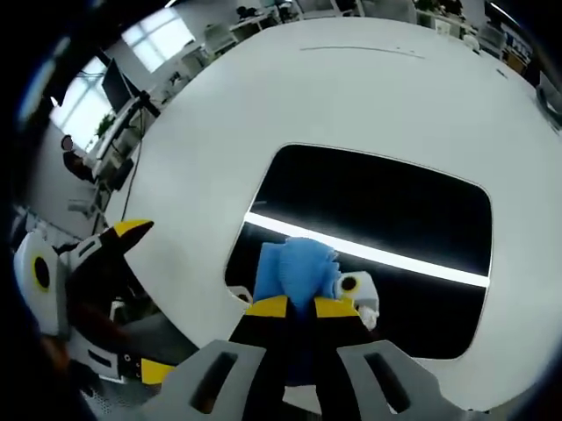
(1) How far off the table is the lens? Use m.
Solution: Approximately 0.141 meters
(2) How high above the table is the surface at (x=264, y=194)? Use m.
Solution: Approximately 0.000 meters
